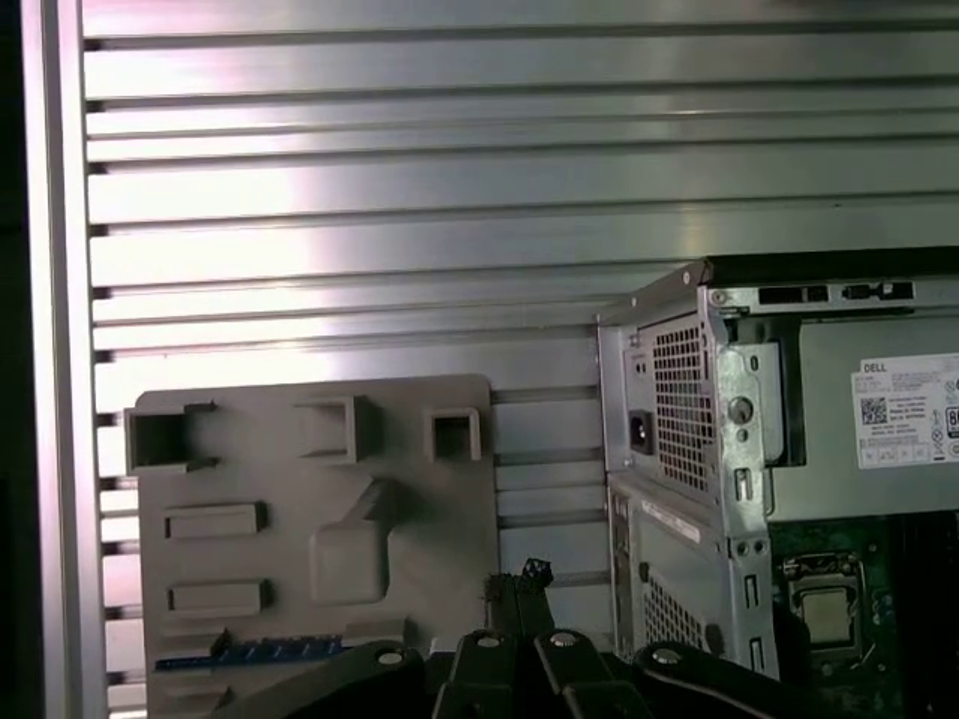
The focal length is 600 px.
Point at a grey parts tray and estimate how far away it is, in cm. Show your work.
Location: (315, 510)
Endpoints: (141, 557), (497, 534)
Apparent size = √((497 − 141)² + (557 − 534)²) = 357 px
Actual size ≈ 21.8 cm
Distance from the camera = focal length × actual size ÷ apparent size = 600 × 21.8 ÷ 357 = 36.6 cm
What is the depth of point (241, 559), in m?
0.361
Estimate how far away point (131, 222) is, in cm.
37.4
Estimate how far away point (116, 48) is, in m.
0.377
